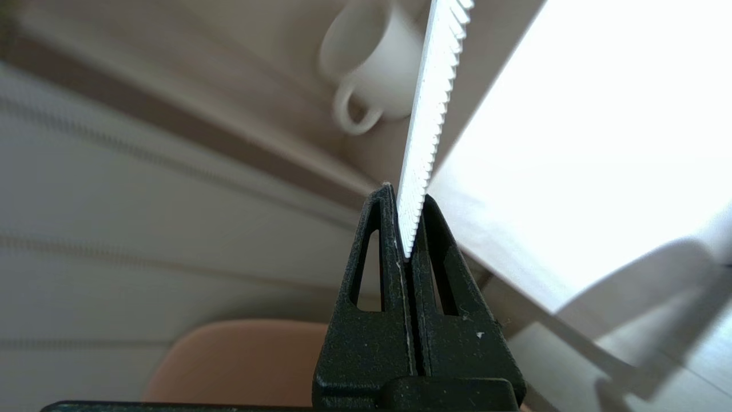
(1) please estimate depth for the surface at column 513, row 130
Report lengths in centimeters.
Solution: 32.7
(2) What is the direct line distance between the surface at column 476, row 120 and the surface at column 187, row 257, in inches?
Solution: 13.7
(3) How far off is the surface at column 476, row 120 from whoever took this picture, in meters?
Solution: 0.350
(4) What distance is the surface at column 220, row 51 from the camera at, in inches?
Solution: 13.1
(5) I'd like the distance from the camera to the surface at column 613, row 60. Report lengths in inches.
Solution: 11.6
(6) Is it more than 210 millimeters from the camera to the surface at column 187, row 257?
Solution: Yes.
